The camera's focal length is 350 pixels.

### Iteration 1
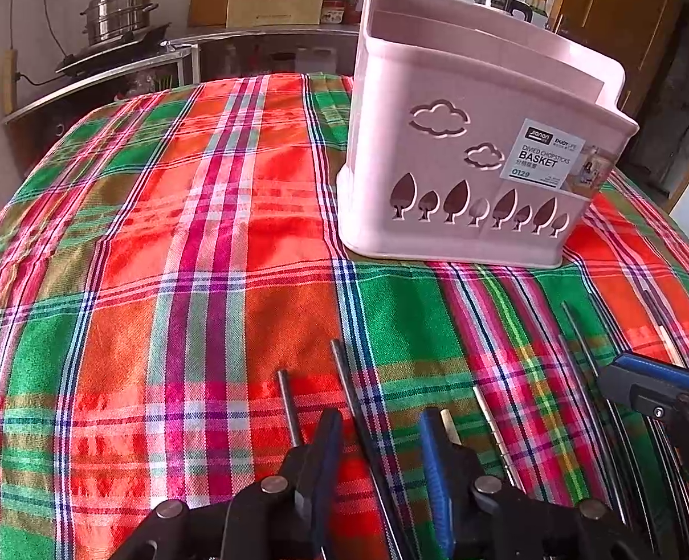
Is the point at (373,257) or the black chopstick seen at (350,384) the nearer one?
black chopstick seen at (350,384)
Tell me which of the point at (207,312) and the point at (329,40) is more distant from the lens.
point at (329,40)
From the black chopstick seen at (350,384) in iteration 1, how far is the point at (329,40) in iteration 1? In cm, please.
141.1
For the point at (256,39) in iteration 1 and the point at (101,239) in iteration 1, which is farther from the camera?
point at (256,39) in iteration 1

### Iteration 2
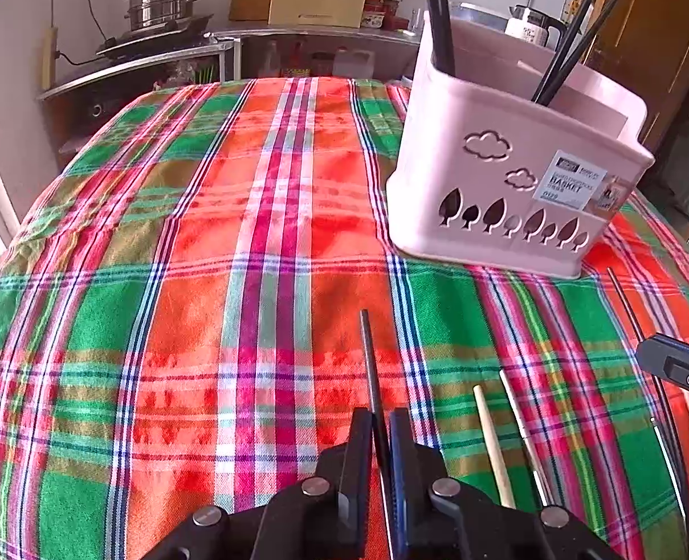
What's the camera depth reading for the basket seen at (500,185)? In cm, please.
17.5
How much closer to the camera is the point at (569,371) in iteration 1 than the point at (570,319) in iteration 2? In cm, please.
4.4
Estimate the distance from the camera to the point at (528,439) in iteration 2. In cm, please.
13.2
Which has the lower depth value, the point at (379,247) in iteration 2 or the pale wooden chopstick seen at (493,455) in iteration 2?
pale wooden chopstick seen at (493,455) in iteration 2
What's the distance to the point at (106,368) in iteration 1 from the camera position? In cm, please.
12.5
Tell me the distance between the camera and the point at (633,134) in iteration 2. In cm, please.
15.9
